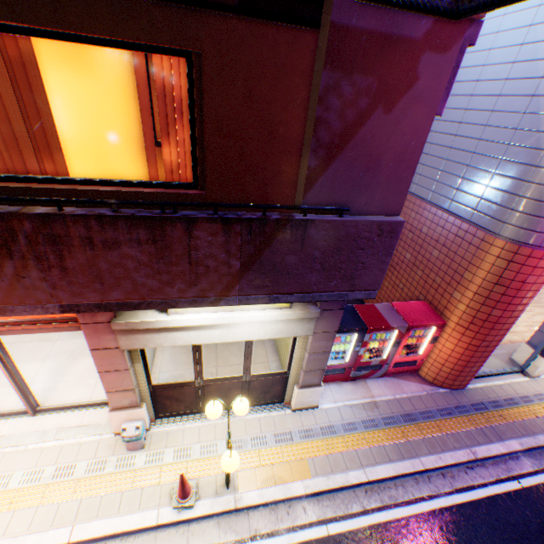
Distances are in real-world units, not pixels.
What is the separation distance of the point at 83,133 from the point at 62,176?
682mm

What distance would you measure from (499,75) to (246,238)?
6.78m

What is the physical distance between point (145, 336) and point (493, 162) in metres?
7.79

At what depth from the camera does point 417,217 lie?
7980 millimetres

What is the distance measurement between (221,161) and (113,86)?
1700mm

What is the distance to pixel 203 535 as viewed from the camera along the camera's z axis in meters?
4.87

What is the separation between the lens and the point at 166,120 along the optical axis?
3.72 metres

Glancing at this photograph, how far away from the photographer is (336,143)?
2791 mm

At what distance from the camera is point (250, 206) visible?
289cm

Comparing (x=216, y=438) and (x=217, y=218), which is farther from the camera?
(x=216, y=438)

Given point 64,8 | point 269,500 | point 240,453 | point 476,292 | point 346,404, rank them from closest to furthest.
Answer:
1. point 64,8
2. point 269,500
3. point 240,453
4. point 476,292
5. point 346,404

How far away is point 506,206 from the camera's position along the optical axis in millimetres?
5594

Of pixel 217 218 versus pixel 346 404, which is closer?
pixel 217 218

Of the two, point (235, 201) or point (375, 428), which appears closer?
point (235, 201)

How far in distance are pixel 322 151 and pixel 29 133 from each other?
3768 millimetres

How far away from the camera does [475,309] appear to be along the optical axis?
21.3 ft

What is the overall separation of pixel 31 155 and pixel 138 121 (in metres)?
1.47

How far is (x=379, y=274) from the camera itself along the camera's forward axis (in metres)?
3.72

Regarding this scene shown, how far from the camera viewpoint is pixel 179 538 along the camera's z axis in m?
4.81

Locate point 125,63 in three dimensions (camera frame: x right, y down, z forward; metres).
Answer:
(-1.90, -2.71, 3.53)

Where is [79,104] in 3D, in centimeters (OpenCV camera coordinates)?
(-260, -225, 367)

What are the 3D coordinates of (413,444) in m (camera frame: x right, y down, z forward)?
(3.33, 4.05, 6.40)

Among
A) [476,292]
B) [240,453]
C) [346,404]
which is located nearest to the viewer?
[240,453]
